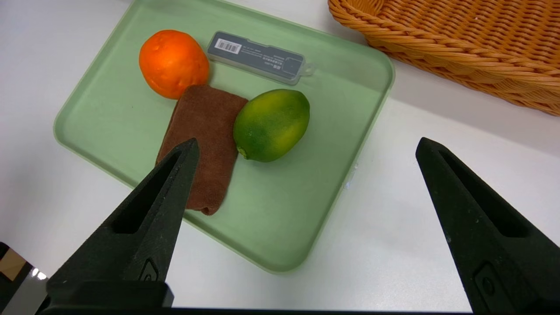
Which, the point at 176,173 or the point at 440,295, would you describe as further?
the point at 440,295

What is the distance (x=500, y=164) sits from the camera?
28.2cm

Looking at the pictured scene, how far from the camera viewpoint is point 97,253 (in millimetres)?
66

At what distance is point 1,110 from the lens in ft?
1.369

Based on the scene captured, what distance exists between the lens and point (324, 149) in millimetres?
315

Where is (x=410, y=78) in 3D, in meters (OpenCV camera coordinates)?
(0.146, -0.093, 0.322)

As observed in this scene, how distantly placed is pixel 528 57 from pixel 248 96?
0.305 metres

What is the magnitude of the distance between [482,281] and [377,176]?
0.229 metres

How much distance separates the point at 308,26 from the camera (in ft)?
1.187

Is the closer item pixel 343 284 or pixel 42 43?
pixel 343 284

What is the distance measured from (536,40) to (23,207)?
63.9 centimetres

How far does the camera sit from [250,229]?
30.7 cm

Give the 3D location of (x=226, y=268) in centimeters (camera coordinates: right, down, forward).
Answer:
(-5.9, 11.6, 30.1)

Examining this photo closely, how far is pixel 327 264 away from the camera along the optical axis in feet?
0.934

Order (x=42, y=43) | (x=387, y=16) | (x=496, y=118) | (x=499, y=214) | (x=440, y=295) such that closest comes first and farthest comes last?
(x=499, y=214) → (x=440, y=295) → (x=496, y=118) → (x=387, y=16) → (x=42, y=43)

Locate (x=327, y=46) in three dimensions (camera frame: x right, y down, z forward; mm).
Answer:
(55, -139, 348)

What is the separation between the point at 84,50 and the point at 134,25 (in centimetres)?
8.5

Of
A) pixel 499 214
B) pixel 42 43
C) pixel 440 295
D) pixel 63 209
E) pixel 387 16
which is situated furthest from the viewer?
pixel 42 43

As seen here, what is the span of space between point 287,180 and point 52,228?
30.3 cm

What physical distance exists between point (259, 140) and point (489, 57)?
20.2 centimetres

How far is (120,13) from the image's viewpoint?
1.403ft

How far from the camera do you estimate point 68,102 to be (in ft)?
1.269
